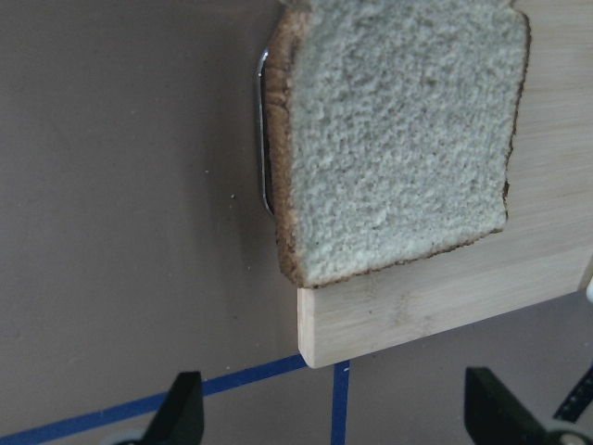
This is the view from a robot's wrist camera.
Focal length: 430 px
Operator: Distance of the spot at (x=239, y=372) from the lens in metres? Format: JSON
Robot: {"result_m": 0.216}
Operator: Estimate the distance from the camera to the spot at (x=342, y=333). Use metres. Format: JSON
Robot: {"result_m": 0.212}
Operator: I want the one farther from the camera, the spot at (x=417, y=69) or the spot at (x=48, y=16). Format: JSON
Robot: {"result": "spot at (x=417, y=69)"}
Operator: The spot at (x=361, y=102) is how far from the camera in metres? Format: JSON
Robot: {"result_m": 0.156}
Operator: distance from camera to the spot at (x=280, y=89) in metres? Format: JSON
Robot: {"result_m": 0.143}
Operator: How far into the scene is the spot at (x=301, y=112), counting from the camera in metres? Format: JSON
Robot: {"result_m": 0.147}
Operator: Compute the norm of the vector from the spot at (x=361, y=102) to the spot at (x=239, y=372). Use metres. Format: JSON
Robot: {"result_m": 0.143}
